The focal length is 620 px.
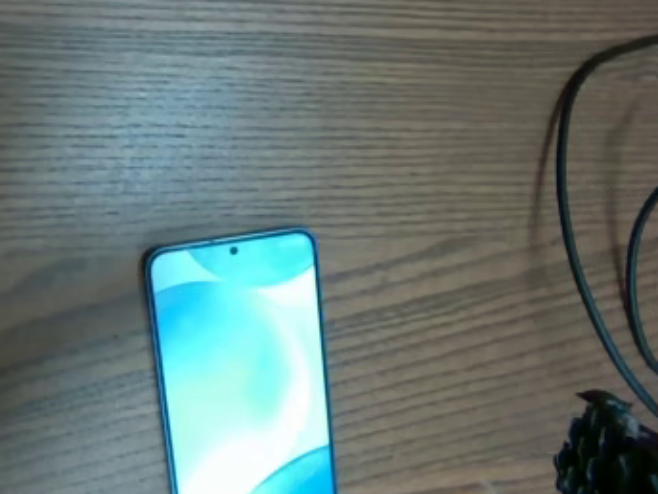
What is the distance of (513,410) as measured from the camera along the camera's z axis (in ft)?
1.14

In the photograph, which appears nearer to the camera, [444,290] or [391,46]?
[391,46]

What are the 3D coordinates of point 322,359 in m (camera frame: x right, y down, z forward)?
(-0.004, 0.050, 0.283)

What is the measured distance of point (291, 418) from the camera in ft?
0.92

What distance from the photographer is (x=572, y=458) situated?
95 millimetres

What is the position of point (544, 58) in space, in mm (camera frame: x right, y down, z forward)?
(105, -94, 327)

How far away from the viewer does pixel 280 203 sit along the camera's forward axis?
27.5cm

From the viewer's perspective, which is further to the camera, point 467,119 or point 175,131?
point 467,119

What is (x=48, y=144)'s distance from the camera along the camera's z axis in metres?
0.23

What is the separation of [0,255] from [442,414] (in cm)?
22.4

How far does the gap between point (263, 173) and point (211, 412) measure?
0.345 ft

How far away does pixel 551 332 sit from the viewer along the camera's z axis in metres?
0.35

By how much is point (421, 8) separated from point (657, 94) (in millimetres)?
151

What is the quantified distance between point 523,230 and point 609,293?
70 mm

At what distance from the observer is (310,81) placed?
274 millimetres

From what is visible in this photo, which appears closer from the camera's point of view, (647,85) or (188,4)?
(188,4)

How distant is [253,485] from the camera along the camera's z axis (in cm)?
27.7

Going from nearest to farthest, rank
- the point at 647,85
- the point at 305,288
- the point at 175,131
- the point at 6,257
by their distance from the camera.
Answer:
the point at 6,257 → the point at 175,131 → the point at 305,288 → the point at 647,85

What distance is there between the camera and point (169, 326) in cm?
25.1

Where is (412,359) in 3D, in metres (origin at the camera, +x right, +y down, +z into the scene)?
(0.039, 0.054, 0.315)

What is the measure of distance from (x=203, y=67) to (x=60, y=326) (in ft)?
0.40

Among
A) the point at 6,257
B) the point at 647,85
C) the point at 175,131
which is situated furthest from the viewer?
the point at 647,85

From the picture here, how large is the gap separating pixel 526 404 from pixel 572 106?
0.16 meters
